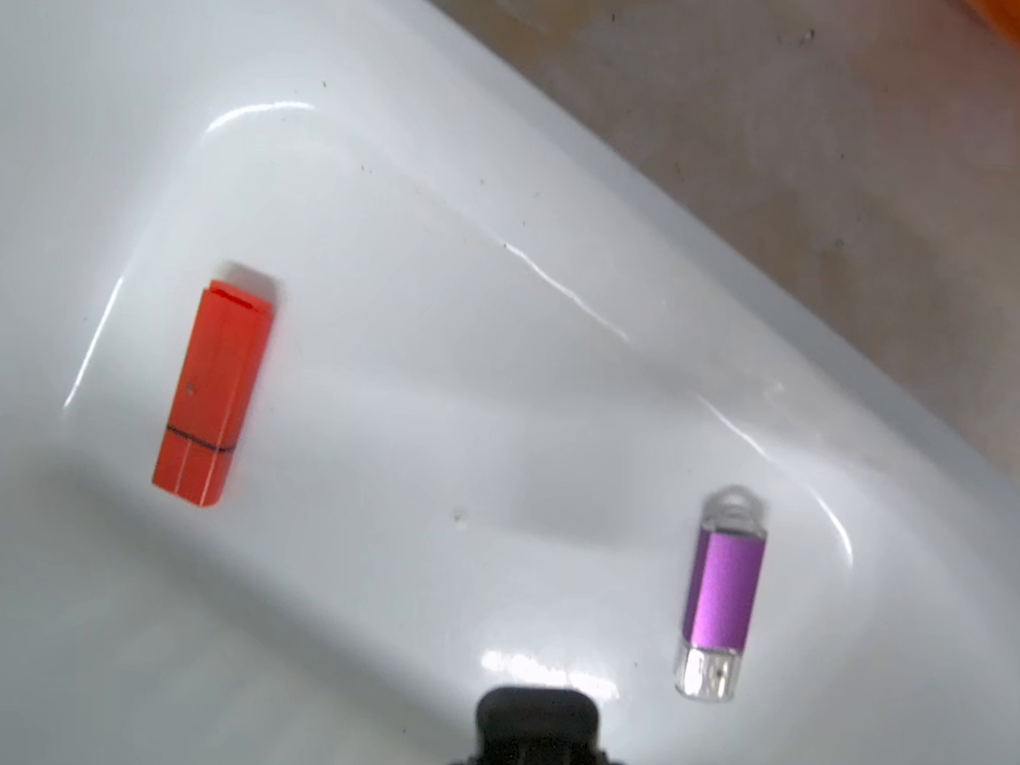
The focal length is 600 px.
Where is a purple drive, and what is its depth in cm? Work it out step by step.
Location: (723, 595)
Edges: (703, 700), (740, 487)
Apparent span = √((740 − 703)² + (700 − 487)²) = 216 px
Actual span ≈ 5.8 cm
Depth = focal length × actual span / apparent span = 600 × 5.8 / 216 = 16.1 cm
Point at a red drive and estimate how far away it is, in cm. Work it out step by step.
Location: (213, 389)
Edges: (185, 500), (242, 289)
Apparent span = √((242 − 185)² + (500 − 289)²) = 219 px
Actual span ≈ 5.5 cm
Depth = focal length × actual span / apparent span = 600 × 5.5 / 219 = 15.1 cm
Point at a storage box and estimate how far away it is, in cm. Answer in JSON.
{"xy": [390, 239], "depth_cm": 15.3}
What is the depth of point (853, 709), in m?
0.16
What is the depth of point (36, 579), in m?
0.14
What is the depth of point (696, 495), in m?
0.16
